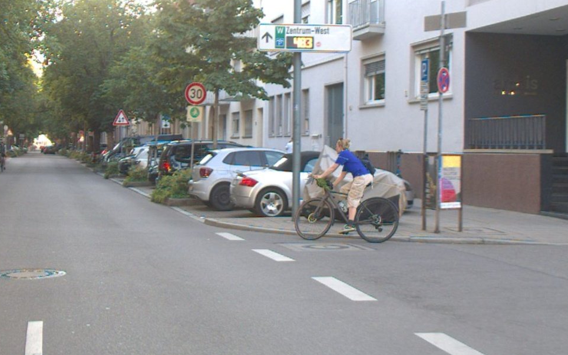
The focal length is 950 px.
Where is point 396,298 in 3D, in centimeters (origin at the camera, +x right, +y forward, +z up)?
(111, 961, -114)

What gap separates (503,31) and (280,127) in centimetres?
1947

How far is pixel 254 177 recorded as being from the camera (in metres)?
20.1

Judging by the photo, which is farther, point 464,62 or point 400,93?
point 400,93

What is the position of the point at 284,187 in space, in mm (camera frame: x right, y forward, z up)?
(12, 20013, -198)

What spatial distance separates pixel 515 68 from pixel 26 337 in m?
18.2

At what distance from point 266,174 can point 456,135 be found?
19.5ft

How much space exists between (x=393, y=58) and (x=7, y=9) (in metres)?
15.1

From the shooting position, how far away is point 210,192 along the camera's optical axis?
22239 mm

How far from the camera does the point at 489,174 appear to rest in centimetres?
2202

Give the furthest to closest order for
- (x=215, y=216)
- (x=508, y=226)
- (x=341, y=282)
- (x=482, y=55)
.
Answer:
(x=482, y=55) → (x=215, y=216) → (x=508, y=226) → (x=341, y=282)

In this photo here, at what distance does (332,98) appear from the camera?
113 feet

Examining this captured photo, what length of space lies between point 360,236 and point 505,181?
6990mm

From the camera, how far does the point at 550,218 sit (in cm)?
1937

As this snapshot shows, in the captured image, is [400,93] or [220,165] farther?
[400,93]

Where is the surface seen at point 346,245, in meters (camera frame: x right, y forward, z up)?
(0.97, 14.91, -1.00)

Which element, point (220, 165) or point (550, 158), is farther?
point (220, 165)

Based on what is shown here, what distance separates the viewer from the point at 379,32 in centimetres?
2839

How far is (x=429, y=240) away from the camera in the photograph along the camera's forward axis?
1560cm

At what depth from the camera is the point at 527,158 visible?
20393mm

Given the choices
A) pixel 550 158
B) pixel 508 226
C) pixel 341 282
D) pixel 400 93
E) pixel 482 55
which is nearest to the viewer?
pixel 341 282

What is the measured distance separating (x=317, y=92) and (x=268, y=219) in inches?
673

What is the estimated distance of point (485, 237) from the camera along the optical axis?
16.1 meters
